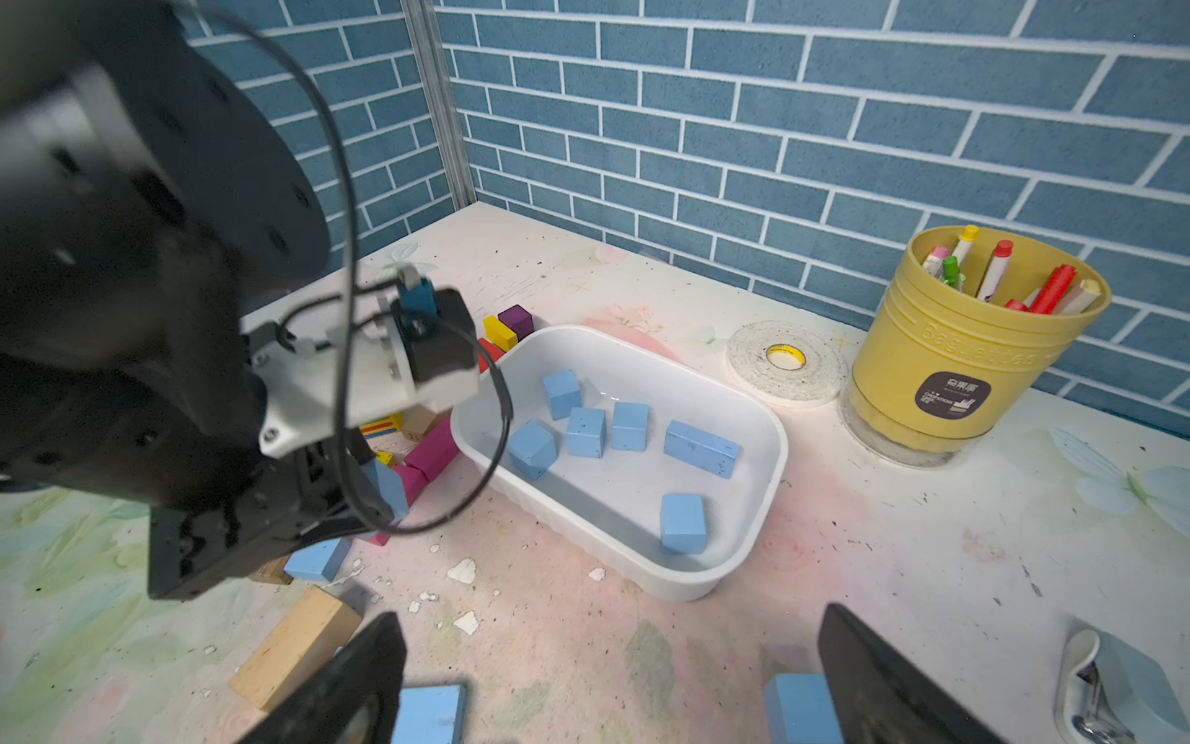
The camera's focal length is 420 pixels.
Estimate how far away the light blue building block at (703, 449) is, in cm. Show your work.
True size ≈ 6.0 cm
Opposite edges: (666, 435), (734, 462)
Size in pixels = sqrt((734 - 666)^2 + (462 - 435)^2) = 73 px
Depth = focal length * true size / size in pixels = 420 * 6.0 / 73 = 34.5 cm
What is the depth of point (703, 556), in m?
0.317
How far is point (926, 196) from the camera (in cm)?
41.9
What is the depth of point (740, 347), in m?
0.481
